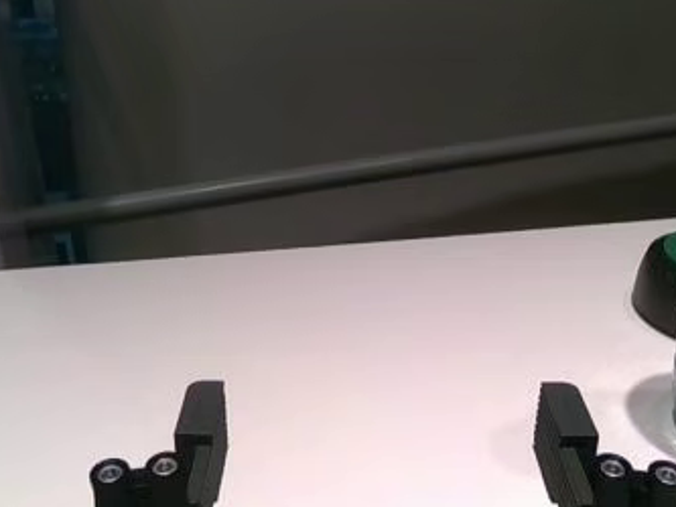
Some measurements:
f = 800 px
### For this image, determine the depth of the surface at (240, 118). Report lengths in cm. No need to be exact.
Estimated at 81 cm.

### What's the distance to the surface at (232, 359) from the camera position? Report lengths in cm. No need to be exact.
Somewhere near 37 cm.

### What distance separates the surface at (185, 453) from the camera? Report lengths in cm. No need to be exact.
Looks like 15 cm.

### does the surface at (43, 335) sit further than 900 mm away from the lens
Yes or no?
no

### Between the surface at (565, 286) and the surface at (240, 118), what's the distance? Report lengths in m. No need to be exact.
Roughly 0.48 m.

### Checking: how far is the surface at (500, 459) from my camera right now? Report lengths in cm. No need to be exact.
That's 30 cm.

